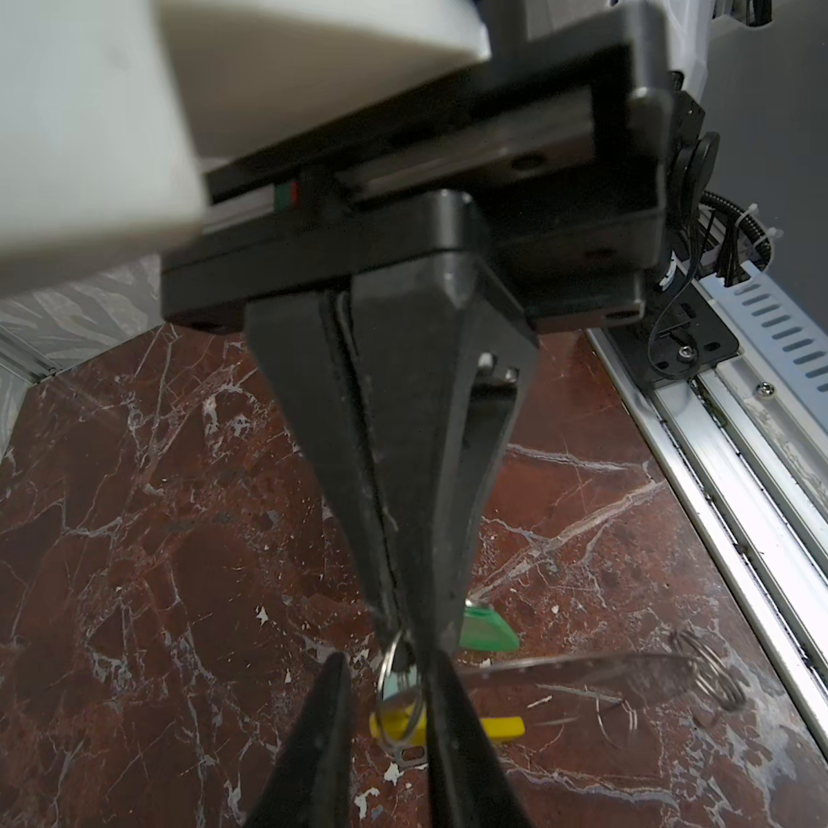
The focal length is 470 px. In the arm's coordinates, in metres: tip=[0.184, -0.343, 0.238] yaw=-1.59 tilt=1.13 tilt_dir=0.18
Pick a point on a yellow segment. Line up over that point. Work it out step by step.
Yellow segment: at (503, 728)
Where the gripper would land: (392, 683)
Offset right in the picture ≈ -0.019 m (as if seen from straight overhead; perspective puts the point's pixel right of the landing spot)
Offset up in the picture ≈ 0.004 m
Picture right, in the arm's axes = (cos(yaw), sin(yaw)) = (cos(-1.59), sin(-1.59)) = (-0.019, -1.000)
Picture up, in the arm's axes = (-sin(yaw), cos(yaw)) = (1.000, -0.019)
Move = offset right × picture right + offset up × picture up = -0.019 × (-0.019, -1.000) + 0.004 × (1.000, -0.019) = (0.004, 0.019) m
Target = tip + move = (0.184, -0.343) + (0.004, 0.019) = (0.188, -0.324) m
Distance to move = √(0.004² + 0.019²) = 0.019 m
Lined up before the move (within 0.02 m)? 0.019 < 0.02, so yes
